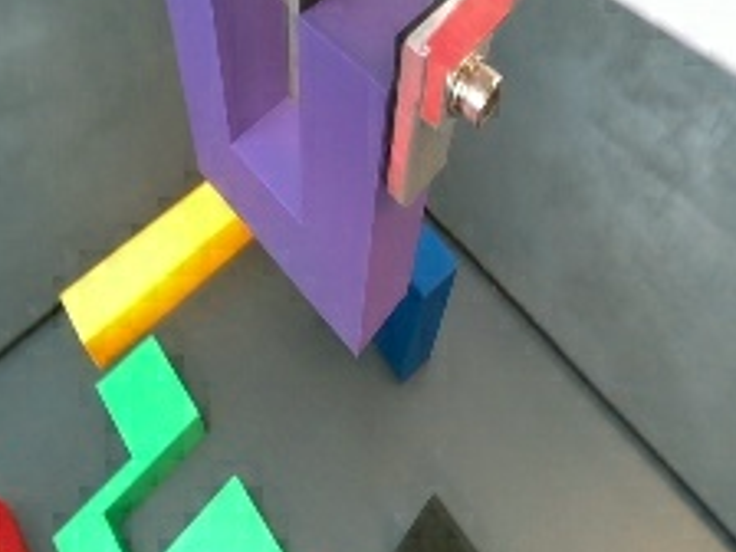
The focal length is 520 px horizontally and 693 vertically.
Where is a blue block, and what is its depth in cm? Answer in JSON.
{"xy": [409, 340], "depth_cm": 35.2}
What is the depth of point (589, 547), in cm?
34.6
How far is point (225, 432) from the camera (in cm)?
37.4
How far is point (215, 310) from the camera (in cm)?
41.9
